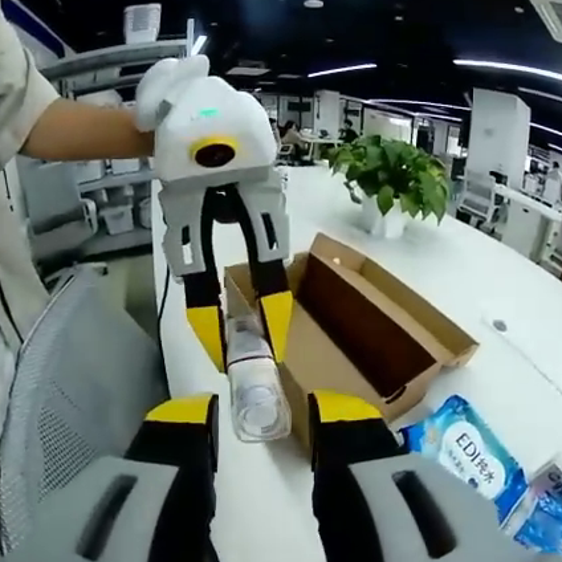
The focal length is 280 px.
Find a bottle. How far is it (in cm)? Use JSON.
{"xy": [259, 403], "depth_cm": 11.9}
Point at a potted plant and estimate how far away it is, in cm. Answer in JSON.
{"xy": [395, 174], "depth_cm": 63.8}
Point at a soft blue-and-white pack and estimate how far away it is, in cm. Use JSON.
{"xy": [453, 436], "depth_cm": 21.1}
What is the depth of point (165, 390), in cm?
34.8
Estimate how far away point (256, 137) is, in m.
0.14
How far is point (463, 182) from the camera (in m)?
2.61
